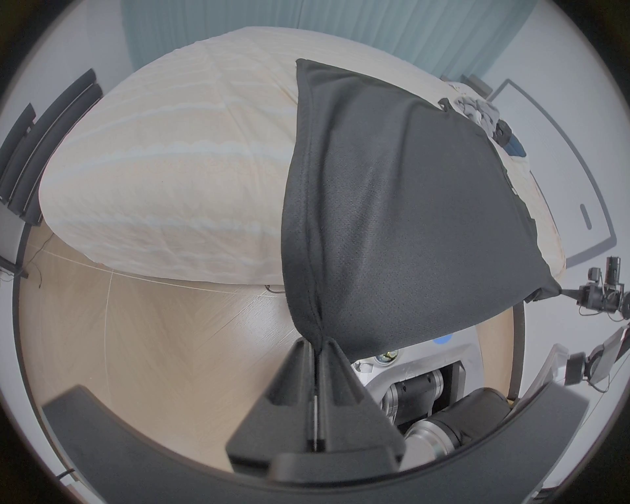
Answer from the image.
In the actual world, point (266, 159) is how far from point (204, 338)? Tell me briefly.
Somewhere around 52 centimeters.

From the camera, how far is point (218, 133)? Answer in a sentence.
Point (218, 133) sits about 13 centimeters away.

what depth is point (266, 159) at
Tell me briefly.
13 centimeters from the camera.

Estimate how far from the lens point (197, 194) is. Tell me briefly.
Around 12 centimeters.

Would point (182, 270) be farther from the viewpoint than point (204, 140)?
Yep.

For this image, determine the depth of point (277, 344). Answer in a sentence.
The depth is 46 centimeters.

